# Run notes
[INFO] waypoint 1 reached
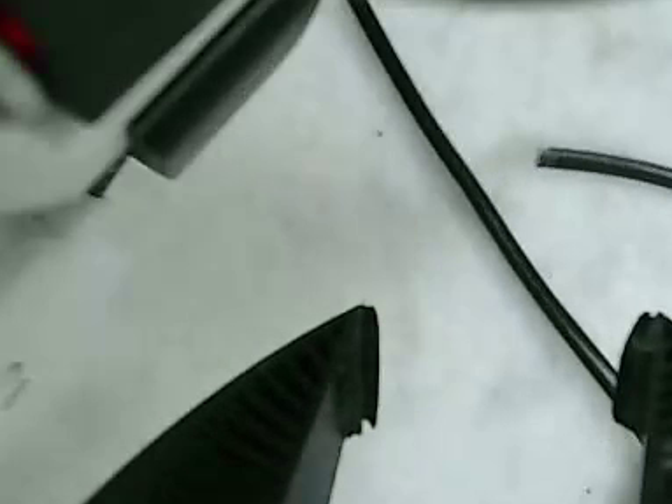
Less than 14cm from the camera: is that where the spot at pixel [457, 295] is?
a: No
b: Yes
a
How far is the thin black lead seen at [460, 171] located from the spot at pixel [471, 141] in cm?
1.0cm
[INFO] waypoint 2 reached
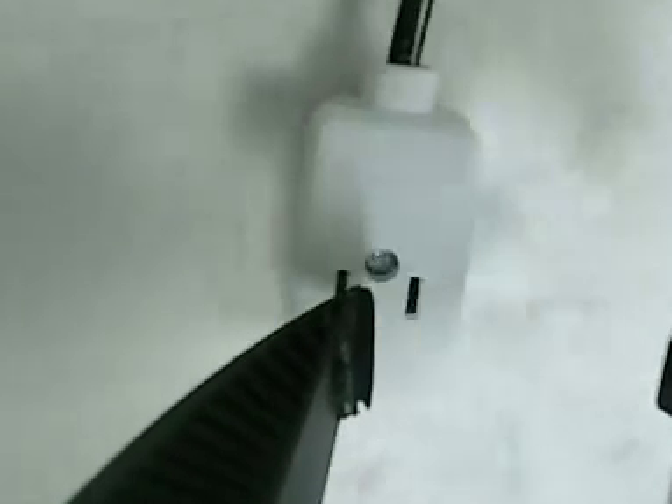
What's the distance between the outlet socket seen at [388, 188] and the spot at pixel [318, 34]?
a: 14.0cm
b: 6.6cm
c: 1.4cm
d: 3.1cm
d
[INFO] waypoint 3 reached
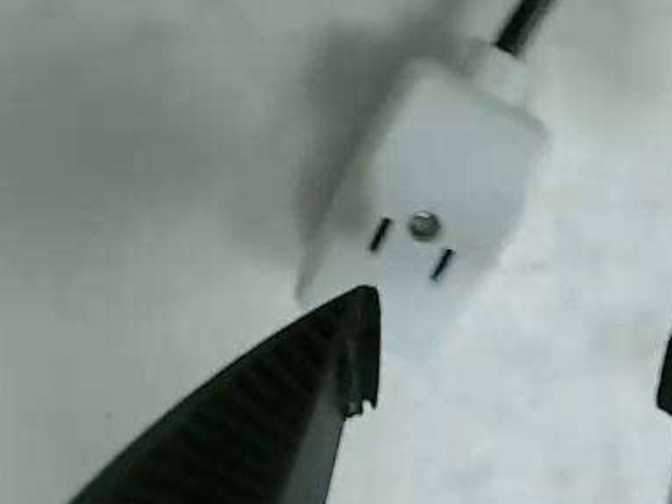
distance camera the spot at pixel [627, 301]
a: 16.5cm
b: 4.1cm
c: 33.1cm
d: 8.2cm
a
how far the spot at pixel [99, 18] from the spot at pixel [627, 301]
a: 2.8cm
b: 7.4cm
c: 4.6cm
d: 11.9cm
d
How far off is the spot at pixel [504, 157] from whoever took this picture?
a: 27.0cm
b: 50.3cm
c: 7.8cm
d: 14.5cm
d
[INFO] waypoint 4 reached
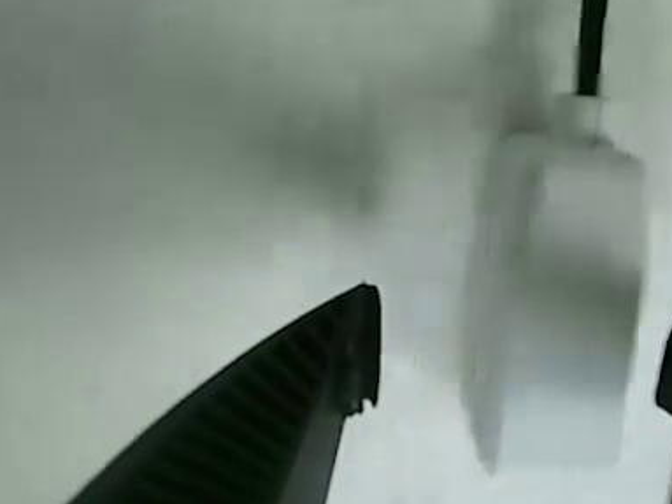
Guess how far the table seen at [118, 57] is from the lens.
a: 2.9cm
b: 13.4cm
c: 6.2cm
b
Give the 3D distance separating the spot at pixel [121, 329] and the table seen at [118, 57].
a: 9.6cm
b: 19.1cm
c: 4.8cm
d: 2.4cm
c
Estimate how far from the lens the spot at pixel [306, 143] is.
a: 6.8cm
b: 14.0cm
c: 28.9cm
b
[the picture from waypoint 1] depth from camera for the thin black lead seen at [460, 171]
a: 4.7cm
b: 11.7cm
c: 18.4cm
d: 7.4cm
c
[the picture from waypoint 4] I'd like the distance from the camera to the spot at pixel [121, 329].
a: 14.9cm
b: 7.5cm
a
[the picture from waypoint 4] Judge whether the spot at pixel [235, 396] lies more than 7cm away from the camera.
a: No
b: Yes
b
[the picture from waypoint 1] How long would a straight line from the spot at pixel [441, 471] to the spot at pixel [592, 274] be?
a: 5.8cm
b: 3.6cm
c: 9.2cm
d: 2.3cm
a
